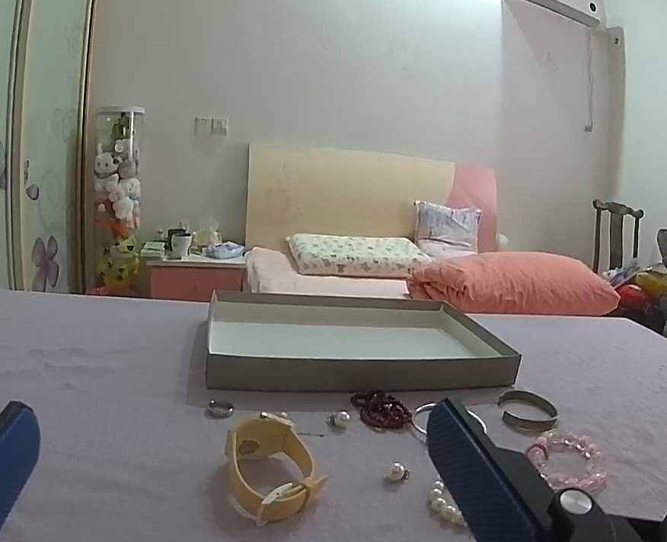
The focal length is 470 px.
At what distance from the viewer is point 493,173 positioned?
8.868ft

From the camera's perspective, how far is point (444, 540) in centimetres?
24.8

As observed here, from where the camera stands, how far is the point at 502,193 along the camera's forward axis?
279.5 centimetres

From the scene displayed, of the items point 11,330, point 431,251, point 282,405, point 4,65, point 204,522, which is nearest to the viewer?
point 204,522

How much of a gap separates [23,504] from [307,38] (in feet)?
8.320

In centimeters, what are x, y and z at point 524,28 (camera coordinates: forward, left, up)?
(261.8, -133.6, 155.9)

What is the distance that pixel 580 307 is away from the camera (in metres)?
1.504

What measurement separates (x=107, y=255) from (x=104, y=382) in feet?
6.424

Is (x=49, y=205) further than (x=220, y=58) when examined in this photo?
No

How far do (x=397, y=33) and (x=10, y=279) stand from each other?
233.3cm

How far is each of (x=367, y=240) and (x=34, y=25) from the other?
1841 millimetres

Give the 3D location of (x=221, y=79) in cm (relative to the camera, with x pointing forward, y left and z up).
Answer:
(226.2, 55.1, 100.9)

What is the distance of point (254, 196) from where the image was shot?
236.4cm

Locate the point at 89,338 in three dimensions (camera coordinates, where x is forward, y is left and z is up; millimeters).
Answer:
(467, 269, -76)

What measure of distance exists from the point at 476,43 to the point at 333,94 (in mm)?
1014

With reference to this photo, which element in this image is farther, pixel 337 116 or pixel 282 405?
pixel 337 116

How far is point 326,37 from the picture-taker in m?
2.345

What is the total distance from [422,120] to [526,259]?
1256 mm

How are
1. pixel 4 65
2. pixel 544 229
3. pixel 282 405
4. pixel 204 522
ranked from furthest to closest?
pixel 544 229
pixel 4 65
pixel 282 405
pixel 204 522

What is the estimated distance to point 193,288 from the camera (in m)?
2.100

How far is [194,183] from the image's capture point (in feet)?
7.678

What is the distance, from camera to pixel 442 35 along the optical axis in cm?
249.9

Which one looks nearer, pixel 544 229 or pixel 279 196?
pixel 279 196
